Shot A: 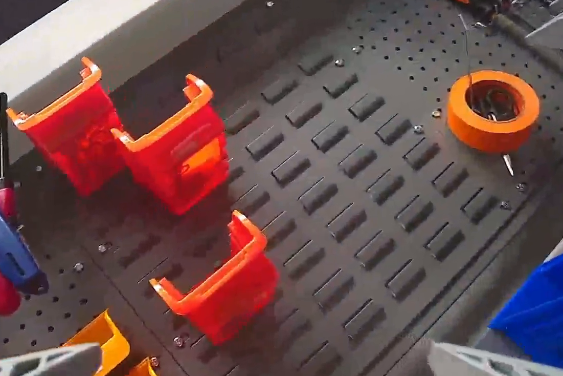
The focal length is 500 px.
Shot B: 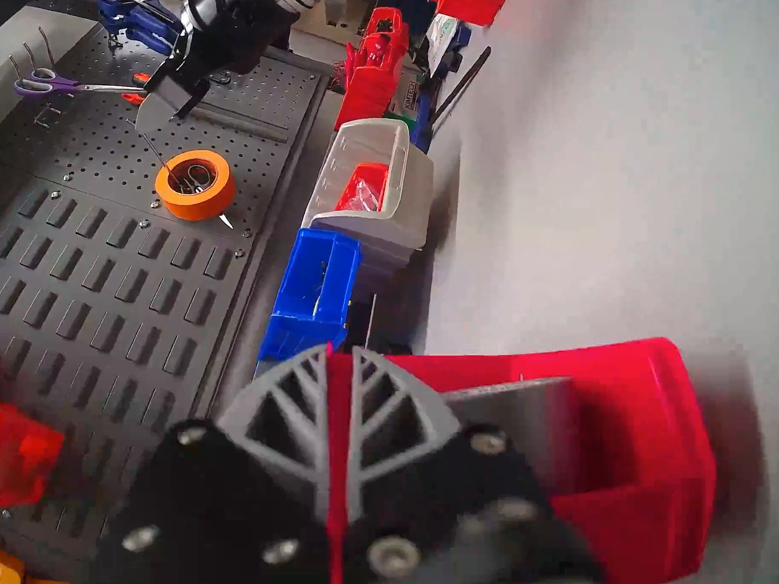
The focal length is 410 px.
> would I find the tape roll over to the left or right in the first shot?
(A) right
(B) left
A
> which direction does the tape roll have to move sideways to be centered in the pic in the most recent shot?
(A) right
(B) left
A
